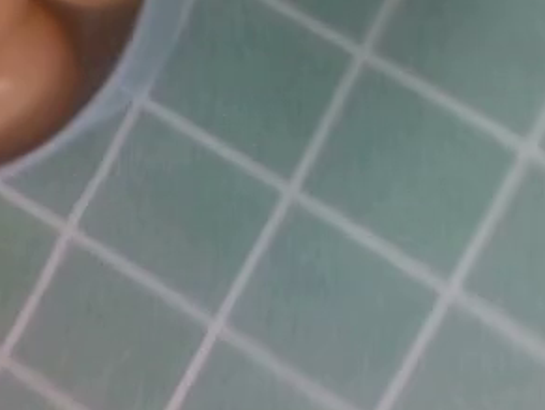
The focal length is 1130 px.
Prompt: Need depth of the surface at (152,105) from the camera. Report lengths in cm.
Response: 30.6 centimetres

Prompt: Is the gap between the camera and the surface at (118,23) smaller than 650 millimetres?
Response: yes

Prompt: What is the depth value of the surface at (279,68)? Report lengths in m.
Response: 0.294 metres

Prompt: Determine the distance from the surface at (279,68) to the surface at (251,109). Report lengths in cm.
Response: 1.3 centimetres

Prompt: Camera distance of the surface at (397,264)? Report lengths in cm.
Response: 28.5 centimetres

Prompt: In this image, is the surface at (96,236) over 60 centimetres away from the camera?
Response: no

